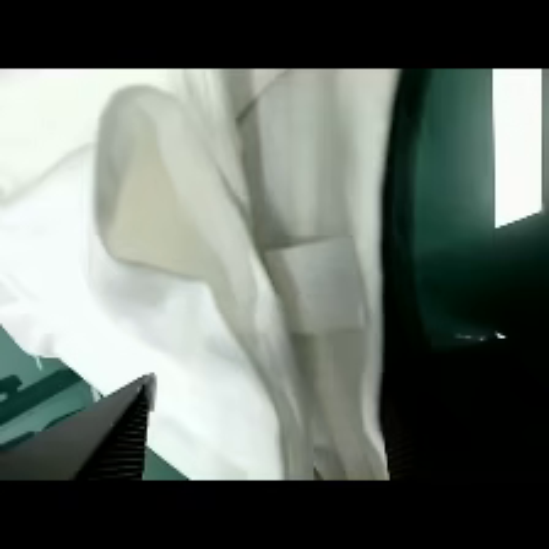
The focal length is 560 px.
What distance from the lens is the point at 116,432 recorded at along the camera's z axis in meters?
0.135

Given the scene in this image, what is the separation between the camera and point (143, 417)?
0.155 metres

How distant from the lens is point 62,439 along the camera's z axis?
123 millimetres

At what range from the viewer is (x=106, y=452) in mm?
130

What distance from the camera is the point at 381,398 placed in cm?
16.5

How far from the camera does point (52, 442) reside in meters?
0.123

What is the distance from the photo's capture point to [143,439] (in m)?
0.152
